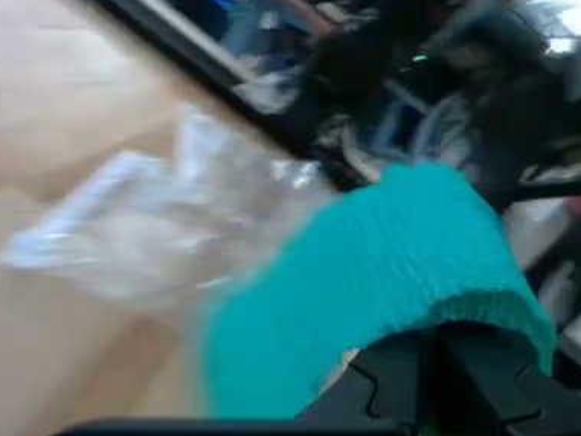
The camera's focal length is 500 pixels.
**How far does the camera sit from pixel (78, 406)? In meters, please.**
Approximately 0.23 meters.

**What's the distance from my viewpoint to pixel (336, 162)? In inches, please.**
24 inches or so.

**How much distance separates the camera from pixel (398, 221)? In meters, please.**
I'd say 0.11 meters.

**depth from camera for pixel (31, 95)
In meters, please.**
Pixel (31, 95) sits about 0.39 meters away.

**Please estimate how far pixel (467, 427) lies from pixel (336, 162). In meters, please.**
Looks like 0.55 meters.

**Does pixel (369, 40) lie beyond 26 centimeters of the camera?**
Yes.

